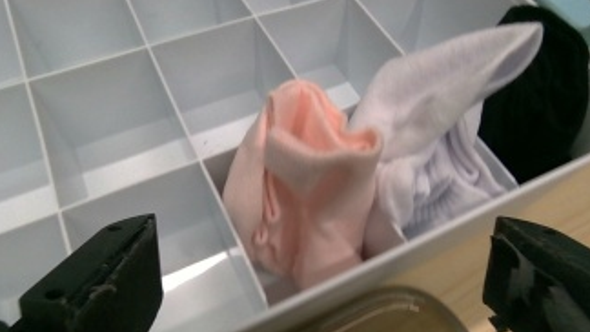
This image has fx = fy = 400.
**teleop here, will the pink cloth @ (299, 188) fit between the pads at 7.5 cm open? Yes or no?**
yes

